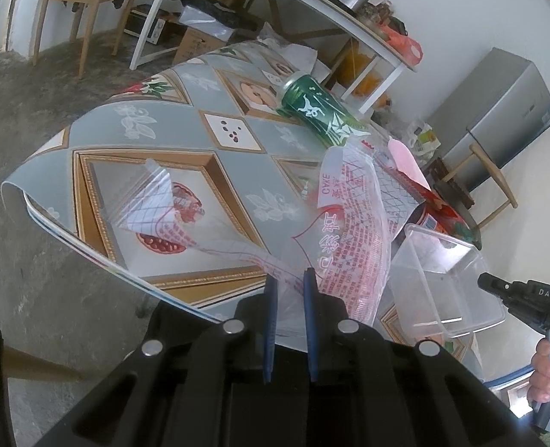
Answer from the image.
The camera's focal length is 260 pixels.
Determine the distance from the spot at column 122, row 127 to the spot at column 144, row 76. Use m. About 1.223 m
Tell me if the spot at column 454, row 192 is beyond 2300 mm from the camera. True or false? False
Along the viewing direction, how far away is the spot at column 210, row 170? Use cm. About 22.5 cm
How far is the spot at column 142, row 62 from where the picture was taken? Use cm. About 111.0 cm
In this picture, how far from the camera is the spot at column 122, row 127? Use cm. About 19.3 cm
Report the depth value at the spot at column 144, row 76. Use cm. About 107.0 cm
